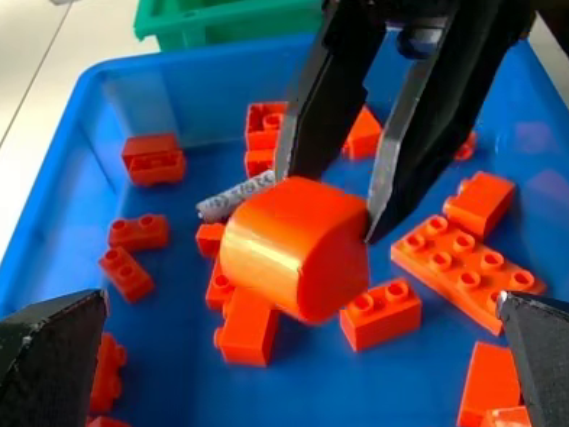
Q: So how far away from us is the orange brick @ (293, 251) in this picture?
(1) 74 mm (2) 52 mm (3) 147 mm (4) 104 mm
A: 3
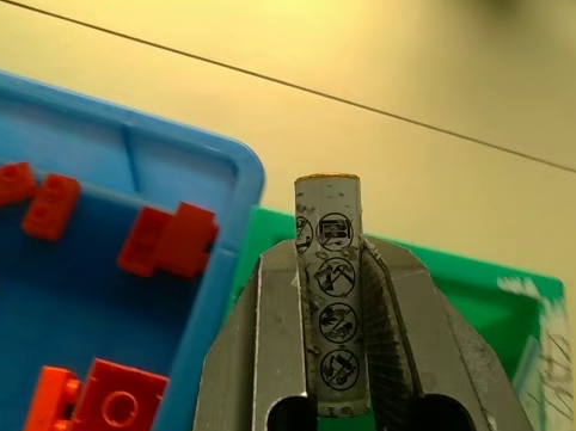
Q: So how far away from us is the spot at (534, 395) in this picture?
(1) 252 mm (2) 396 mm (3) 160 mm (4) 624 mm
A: 3
